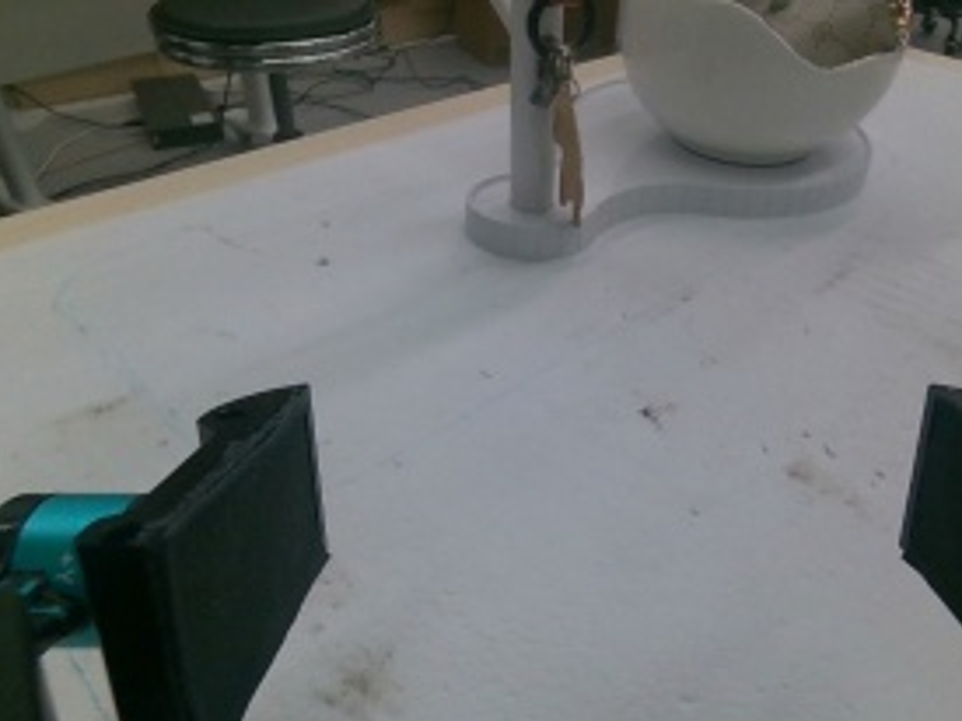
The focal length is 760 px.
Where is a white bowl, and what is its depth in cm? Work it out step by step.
Location: (739, 96)
Endpoints: (625, 53), (862, 117)
Apparent size = √((862 - 625)² + (117 - 53)²) = 245 px
Physical size ≈ 11.4 cm
Depth = focal length × physical size / apparent size = 760 × 11.4 / 245 = 35.4 cm
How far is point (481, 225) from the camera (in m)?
0.326
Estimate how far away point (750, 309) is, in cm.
30.5
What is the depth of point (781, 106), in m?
0.340
